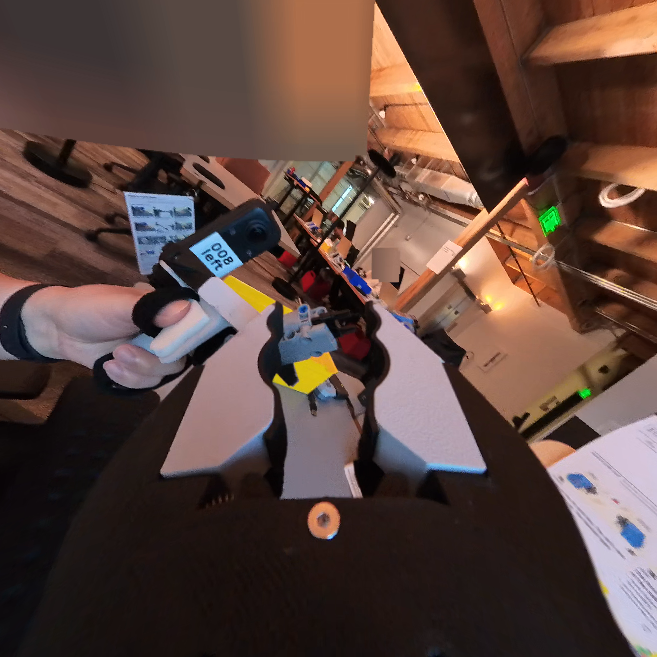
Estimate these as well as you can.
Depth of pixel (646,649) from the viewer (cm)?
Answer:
35.0 cm
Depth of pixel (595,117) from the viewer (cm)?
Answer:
268.8 cm
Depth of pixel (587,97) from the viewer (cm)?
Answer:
260.2 cm
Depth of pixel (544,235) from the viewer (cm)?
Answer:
390.2 cm
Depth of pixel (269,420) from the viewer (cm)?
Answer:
7.3 cm
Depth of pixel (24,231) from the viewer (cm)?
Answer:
143.1 cm
